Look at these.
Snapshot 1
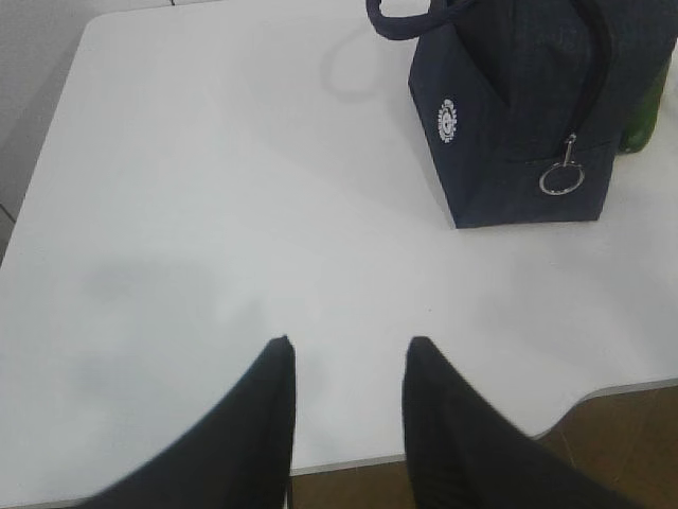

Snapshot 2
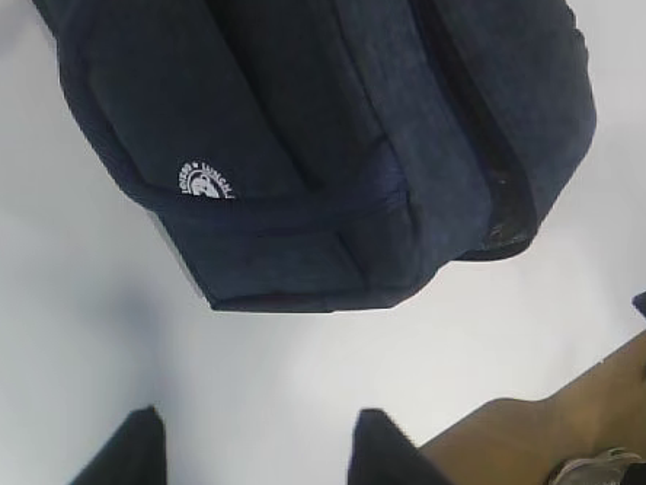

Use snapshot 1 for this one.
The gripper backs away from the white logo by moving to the left.
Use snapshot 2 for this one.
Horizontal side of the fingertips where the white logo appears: left
